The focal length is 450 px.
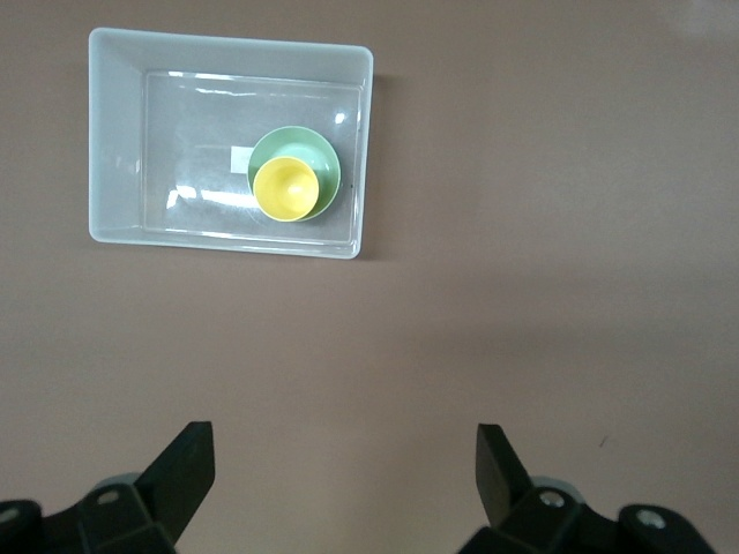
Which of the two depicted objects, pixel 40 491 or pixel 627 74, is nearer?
pixel 627 74

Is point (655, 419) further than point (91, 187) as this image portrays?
Yes

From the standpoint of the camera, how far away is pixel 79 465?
0.661m

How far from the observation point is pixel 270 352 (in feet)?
2.109

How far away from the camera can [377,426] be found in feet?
2.154

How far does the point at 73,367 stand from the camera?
64.3cm

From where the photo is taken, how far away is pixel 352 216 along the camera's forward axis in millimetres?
621

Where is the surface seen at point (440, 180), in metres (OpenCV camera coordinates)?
(0.093, -0.140, 0.617)

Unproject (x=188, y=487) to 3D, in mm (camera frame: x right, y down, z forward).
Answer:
(-54, 61, 131)

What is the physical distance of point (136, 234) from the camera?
23.22 inches

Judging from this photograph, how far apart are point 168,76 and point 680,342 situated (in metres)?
0.812

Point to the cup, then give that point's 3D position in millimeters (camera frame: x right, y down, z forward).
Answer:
[286, 189], at (-108, -116, 563)

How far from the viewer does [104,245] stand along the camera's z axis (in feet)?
2.046

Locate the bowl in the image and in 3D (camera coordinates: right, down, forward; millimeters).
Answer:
[325,156], at (-64, -168, 600)

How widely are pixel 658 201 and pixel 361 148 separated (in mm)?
424

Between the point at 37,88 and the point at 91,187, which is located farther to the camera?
the point at 37,88

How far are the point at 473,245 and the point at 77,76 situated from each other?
0.585 meters

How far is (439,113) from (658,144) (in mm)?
308

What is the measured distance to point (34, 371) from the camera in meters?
0.643

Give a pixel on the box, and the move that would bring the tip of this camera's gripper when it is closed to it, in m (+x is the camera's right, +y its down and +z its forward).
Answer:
[117,137], offset (-0.314, -0.245, 0.397)
